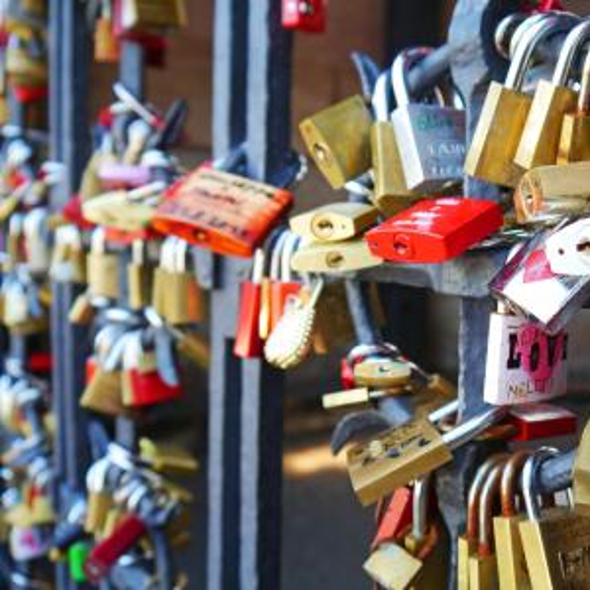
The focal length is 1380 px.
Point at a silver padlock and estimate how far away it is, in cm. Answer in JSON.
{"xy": [425, 134], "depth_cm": 47.2}
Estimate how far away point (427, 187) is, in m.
0.472
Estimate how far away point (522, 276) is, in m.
0.406
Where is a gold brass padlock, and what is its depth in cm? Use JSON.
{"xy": [587, 117], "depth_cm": 42.1}
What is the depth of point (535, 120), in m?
0.418
